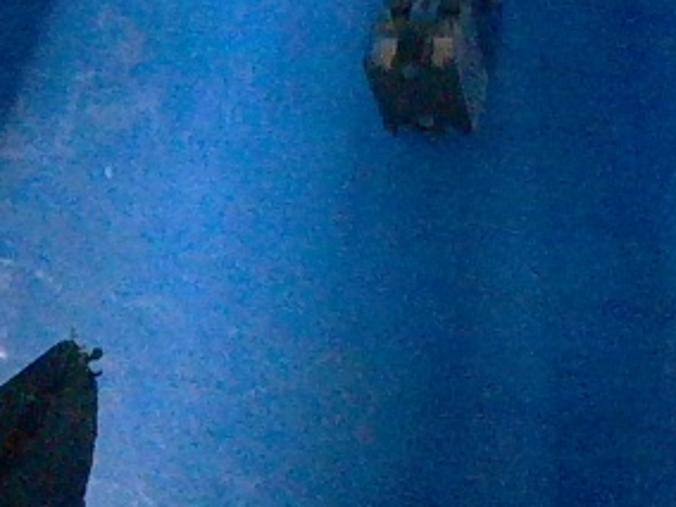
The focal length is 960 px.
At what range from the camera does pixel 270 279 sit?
0.946ft

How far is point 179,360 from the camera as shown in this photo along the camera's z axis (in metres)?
0.27

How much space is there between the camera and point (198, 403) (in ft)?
0.88

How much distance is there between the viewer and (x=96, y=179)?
297 millimetres

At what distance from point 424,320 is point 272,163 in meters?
0.07

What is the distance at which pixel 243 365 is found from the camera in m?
0.28

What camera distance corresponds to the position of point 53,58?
31.4cm

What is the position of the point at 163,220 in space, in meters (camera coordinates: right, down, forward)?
(-0.052, -0.011, 0.293)

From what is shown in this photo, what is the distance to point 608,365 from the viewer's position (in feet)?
0.94

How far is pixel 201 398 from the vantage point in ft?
0.89

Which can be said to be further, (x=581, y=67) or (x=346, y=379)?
(x=581, y=67)

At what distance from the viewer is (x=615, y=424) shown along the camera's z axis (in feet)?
0.92

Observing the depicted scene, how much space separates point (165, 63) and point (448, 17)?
0.10m

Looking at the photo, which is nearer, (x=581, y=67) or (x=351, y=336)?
(x=351, y=336)

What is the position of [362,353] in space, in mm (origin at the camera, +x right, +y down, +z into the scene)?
(8, 29, 281)

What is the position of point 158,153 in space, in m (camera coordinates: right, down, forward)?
(-0.056, -0.032, 0.303)

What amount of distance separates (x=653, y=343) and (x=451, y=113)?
96mm

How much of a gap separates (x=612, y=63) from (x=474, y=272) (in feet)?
0.34

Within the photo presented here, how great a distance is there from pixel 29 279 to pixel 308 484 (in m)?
0.10

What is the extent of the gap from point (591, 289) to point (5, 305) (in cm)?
17.4
